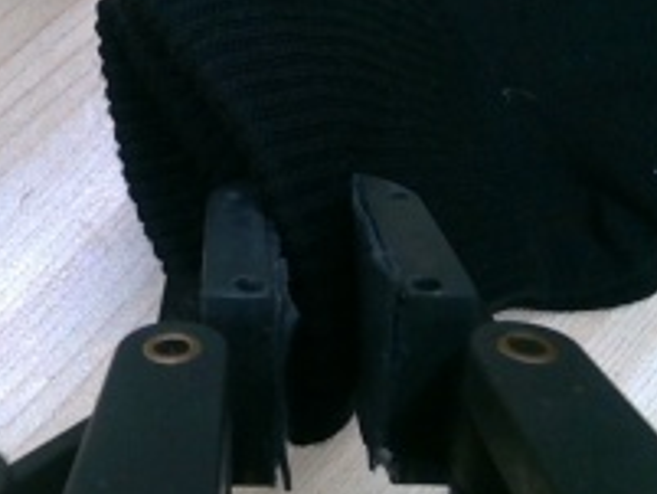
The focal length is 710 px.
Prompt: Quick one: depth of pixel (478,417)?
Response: 7.2 cm

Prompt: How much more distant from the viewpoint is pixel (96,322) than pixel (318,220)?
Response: 6.8 cm

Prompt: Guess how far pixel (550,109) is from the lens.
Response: 18.3 cm

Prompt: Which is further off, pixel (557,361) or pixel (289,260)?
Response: Pixel (289,260)

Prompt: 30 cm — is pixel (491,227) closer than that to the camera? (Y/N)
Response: Y

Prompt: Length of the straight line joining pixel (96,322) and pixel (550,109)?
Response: 12.3 cm

